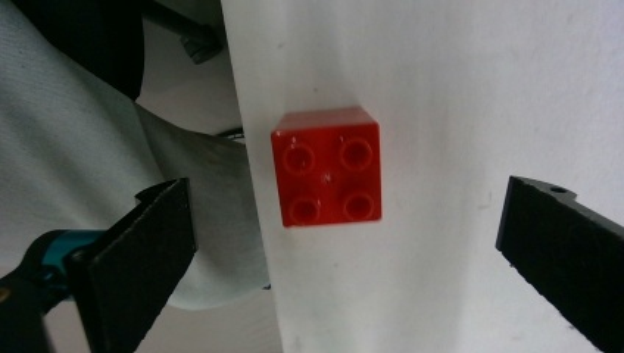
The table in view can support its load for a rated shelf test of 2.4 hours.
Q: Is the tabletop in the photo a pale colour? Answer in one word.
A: Yes
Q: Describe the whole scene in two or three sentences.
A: A red toy brick with four round studs sits on a white tabletop, seen from above between two black gripper fingers. To the left, beyond the table's edge, there is grey fabric that looks like clothing, along with some dark objects.
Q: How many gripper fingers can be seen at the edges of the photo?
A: Two gripper fingers
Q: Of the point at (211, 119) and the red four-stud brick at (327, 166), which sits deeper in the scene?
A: point at (211, 119)
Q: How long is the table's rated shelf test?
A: 2.4 hours
